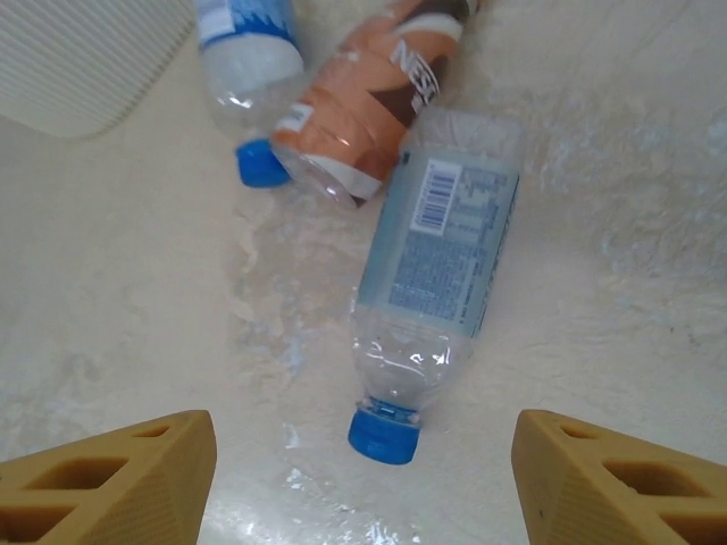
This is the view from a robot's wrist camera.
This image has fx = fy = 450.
Input: Aligning with the orange bottle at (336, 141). Lateral correction? Vertical correction?
Output: 13 millimetres left, 33 millimetres up.
Input: How far do the arm's fingertips sit from the blue cap at (261, 169)?
Output: About 183 millimetres.
Input: Quick check: fingertips to the orange bottle, along the approach axis, how far?
Output: About 139 millimetres.
